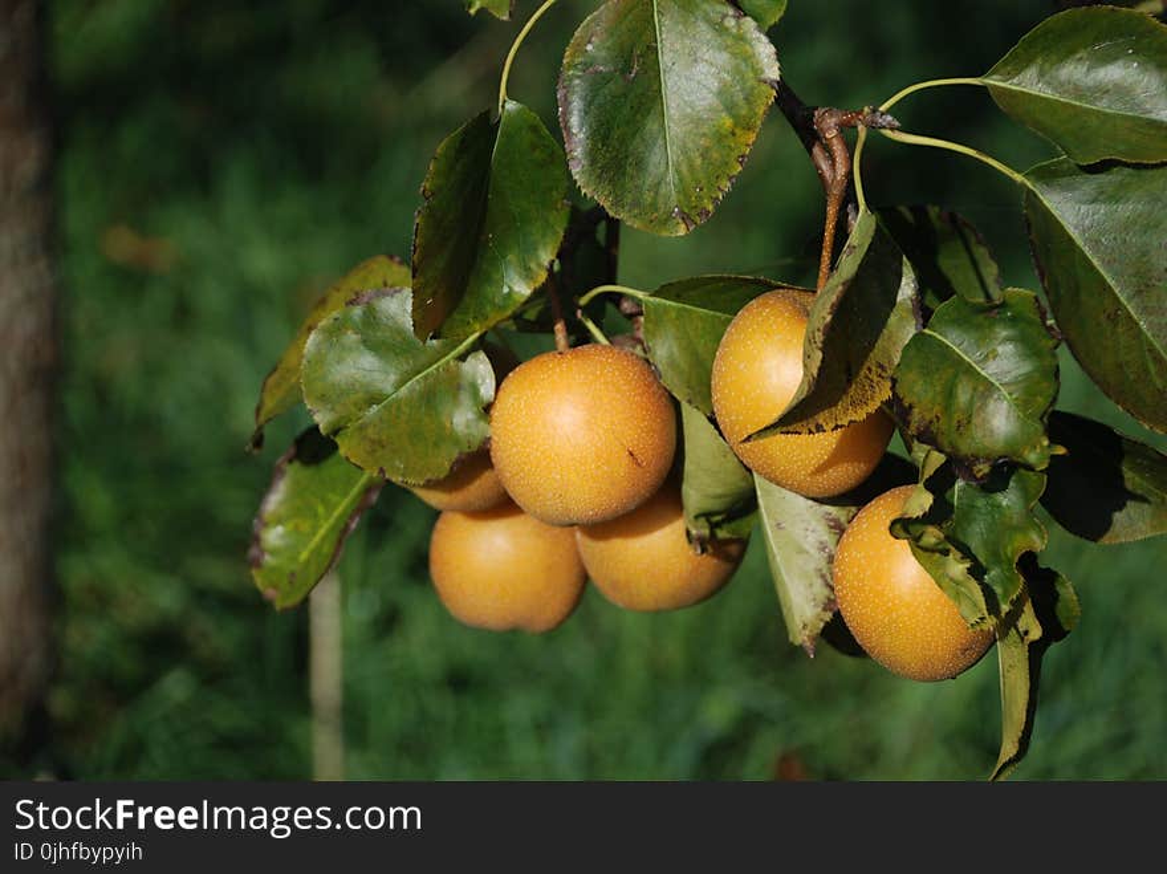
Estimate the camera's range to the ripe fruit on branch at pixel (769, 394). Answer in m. ~0.766 m
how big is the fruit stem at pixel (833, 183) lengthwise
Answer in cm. ~6.7 cm
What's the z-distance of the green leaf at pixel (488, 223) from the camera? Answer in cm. ~80.8 cm
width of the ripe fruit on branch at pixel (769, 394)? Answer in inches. ~2.9 in
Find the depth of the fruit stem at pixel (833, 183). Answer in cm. ~77.8 cm
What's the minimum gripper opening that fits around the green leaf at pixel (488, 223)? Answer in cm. ~5.4 cm
